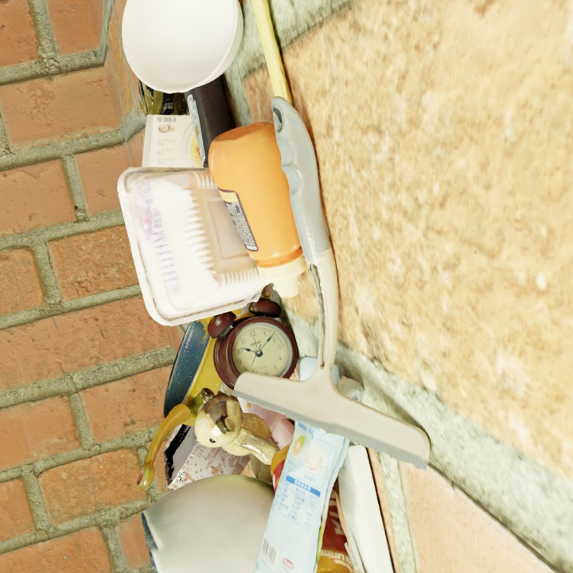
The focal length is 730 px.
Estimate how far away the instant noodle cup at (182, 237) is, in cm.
64.9
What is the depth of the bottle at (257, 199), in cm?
61.0
